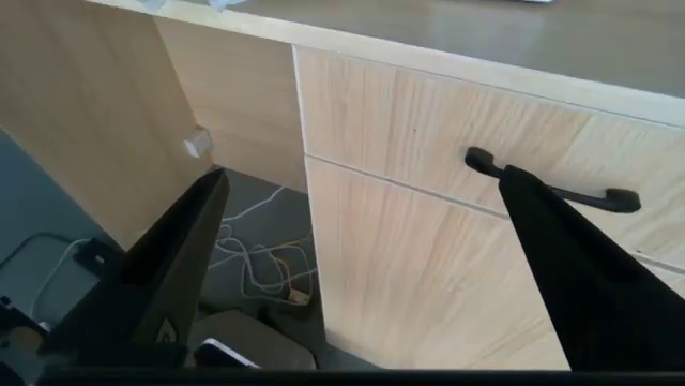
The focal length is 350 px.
Prompt: Which is the more distant of the spot at pixel (230, 222) and the spot at pixel (414, 26)?
Response: Between the spot at pixel (414, 26) and the spot at pixel (230, 222), the one that lies farther from the camera is the spot at pixel (230, 222).

Prompt: please estimate depth for the spot at pixel (615, 150)
Give it in mm. A rough figure will do.
Response: The range from the camera to the spot at pixel (615, 150) is 264mm.

Prompt: What is the depth value of the spot at pixel (50, 249), in mm? A rough figure will do.
Response: The distance from the camera to the spot at pixel (50, 249) is 1170mm.

Prompt: What's the camera's distance to the spot at pixel (229, 286), in mm? A rough figure will do.
Response: The range from the camera to the spot at pixel (229, 286) is 1159mm.

Prompt: Please identify which of the spot at pixel (164, 71) and the spot at pixel (88, 33) is nearest the camera.
Response: Comparing the spot at pixel (164, 71) and the spot at pixel (88, 33), the smaller distance from the camera belongs to the spot at pixel (88, 33).

Prompt: Tell me how far it is between the spot at pixel (230, 222) and the spot at pixel (164, 71). Give it in mm. A rough figure will do.
Response: The estimated distance from the spot at pixel (164, 71) to the spot at pixel (230, 222) is 545mm.

